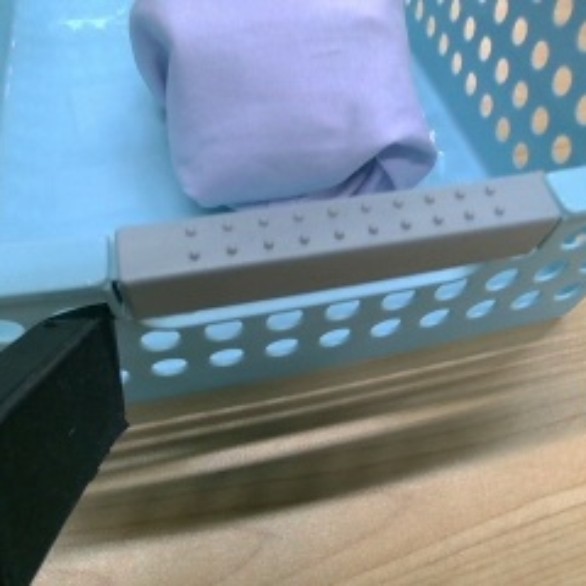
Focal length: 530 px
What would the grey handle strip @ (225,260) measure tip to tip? 0.077 m.
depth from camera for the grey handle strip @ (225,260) 0.084 m.
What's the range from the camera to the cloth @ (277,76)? 0.153 m.
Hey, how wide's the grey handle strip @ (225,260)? 0.015 m.
